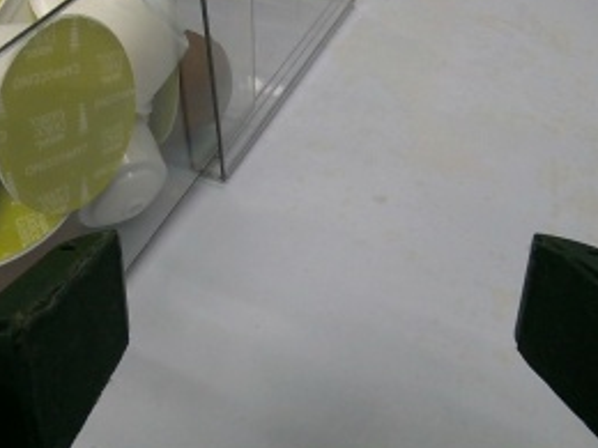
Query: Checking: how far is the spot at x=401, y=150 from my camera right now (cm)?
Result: ~24.4 cm.
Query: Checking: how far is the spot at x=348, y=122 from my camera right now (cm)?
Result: ~25.6 cm.
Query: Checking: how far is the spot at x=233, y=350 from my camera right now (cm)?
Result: ~17.2 cm.
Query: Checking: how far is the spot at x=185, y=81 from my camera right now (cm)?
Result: ~18.9 cm.
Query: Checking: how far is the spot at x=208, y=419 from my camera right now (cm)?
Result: ~15.6 cm.
